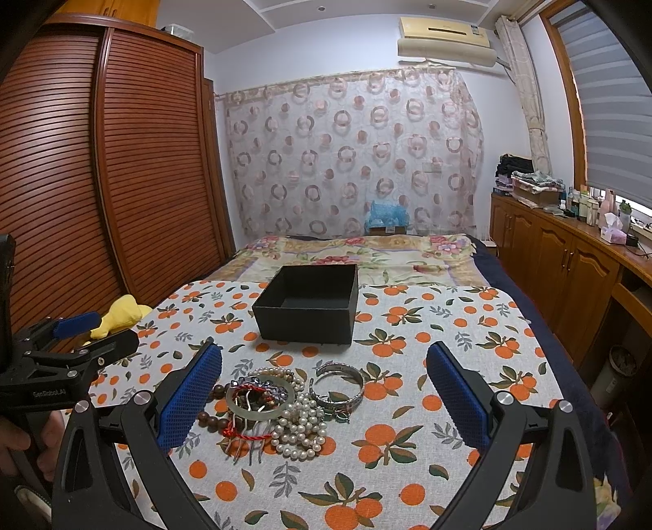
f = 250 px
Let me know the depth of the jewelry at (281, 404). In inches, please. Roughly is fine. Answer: The jewelry at (281, 404) sits about 8 in away.
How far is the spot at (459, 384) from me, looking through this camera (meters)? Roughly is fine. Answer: 0.08 m from the camera.
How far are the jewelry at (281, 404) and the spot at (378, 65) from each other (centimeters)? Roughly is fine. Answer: Estimated: 239 cm.
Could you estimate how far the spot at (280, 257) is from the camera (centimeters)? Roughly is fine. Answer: It's roughly 143 cm from the lens.
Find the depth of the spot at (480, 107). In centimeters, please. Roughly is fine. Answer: I'd estimate 149 cm.
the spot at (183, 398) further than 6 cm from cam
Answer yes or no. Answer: Yes.
